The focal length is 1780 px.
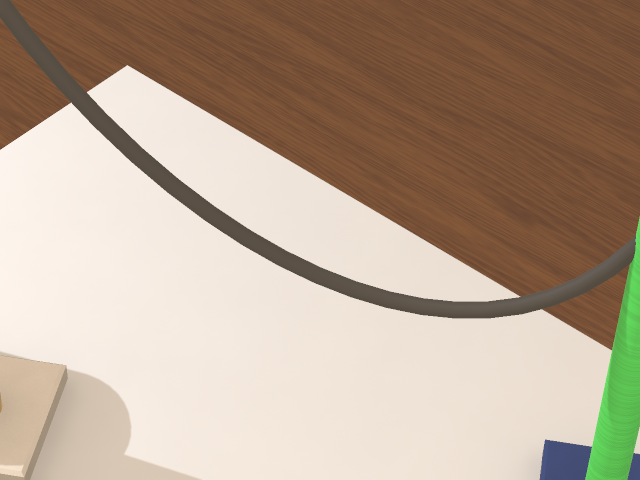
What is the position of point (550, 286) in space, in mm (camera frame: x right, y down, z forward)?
(262, 53, 2023)

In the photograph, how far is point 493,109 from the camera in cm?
224.3

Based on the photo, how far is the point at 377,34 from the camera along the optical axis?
92.37 inches

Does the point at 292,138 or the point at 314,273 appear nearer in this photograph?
the point at 314,273

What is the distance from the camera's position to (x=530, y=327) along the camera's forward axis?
103.3 cm

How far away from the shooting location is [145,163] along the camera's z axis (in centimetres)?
80.9

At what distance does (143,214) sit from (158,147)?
0.062m

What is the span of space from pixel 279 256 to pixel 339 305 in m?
0.211

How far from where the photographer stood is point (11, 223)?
1085 mm

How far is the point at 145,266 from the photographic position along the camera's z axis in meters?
1.061

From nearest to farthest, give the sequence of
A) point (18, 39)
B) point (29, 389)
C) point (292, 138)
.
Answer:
point (18, 39) < point (29, 389) < point (292, 138)

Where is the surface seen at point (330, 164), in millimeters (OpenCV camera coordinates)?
(13, -92, 2161)

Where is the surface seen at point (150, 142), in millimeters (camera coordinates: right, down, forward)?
(-109, -63, 1141)

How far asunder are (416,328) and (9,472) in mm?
250

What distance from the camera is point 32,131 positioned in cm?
114.6

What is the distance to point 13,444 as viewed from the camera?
94.3 centimetres

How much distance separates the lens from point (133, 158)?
0.807 m

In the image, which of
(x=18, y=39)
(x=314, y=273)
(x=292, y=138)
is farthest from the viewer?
(x=292, y=138)

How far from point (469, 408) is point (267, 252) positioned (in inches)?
8.17

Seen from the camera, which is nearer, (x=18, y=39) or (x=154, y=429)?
(x=18, y=39)

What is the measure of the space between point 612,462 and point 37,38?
352mm

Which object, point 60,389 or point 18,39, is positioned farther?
point 60,389

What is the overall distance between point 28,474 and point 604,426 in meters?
0.303
